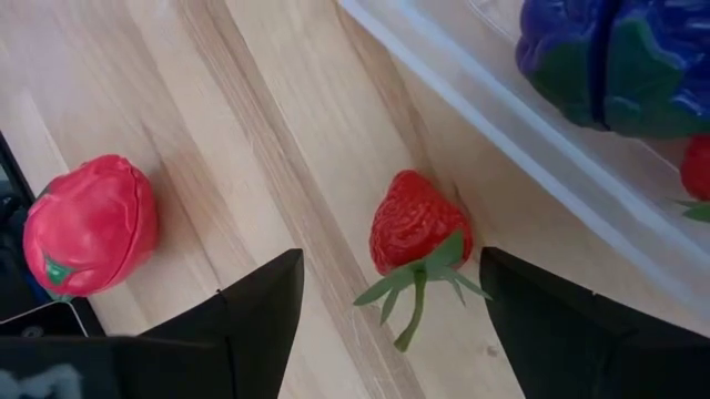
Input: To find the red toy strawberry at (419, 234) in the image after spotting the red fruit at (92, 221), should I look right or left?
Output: Right
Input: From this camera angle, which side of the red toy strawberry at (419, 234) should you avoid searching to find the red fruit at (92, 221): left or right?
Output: Right
